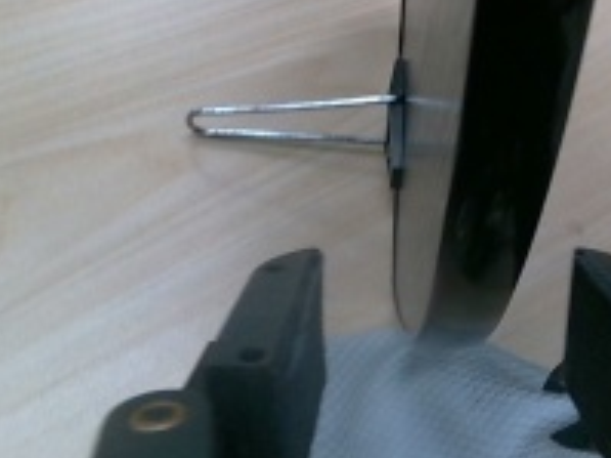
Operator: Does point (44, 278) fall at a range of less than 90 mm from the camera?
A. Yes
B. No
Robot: B. No
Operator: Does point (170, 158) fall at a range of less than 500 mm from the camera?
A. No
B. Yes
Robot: B. Yes
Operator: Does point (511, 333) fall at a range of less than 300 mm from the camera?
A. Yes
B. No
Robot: A. Yes
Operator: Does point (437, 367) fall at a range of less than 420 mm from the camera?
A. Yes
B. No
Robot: A. Yes
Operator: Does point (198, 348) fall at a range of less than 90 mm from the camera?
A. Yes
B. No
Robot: B. No
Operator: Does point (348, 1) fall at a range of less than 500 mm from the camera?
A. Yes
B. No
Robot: A. Yes
